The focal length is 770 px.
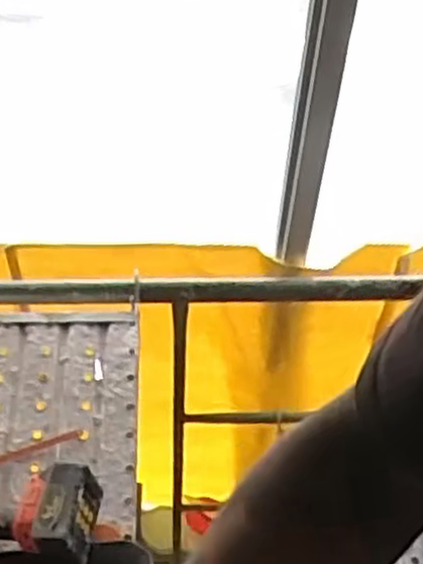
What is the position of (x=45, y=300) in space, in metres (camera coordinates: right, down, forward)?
(-0.285, 0.032, 1.317)

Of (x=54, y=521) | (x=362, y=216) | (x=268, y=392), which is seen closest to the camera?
(x=54, y=521)

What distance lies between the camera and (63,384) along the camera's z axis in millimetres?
1167

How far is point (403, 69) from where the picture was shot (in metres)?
1.377

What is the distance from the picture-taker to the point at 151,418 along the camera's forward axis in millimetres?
2036

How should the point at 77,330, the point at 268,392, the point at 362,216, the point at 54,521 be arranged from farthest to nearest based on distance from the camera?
1. the point at 268,392
2. the point at 362,216
3. the point at 77,330
4. the point at 54,521

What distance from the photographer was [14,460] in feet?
3.539

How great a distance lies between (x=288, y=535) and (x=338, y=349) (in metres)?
1.446

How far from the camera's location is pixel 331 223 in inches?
61.19

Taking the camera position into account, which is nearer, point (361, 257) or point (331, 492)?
point (331, 492)

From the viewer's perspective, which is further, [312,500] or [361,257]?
[361,257]

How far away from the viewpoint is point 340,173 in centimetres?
149.4

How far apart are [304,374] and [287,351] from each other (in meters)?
0.110

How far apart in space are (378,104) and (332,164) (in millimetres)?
131

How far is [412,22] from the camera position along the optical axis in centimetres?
129.4

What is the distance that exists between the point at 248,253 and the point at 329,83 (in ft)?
1.371

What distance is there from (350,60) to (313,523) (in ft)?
3.320

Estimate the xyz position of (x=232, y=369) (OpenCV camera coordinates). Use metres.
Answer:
(0.050, 0.208, 1.836)

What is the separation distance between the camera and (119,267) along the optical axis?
5.402 feet

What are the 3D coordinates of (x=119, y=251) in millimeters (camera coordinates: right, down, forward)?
(-190, -63, 1596)

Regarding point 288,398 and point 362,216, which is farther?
point 288,398

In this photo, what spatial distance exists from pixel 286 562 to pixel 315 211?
115.0 cm

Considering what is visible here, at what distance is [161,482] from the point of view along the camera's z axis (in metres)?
2.383
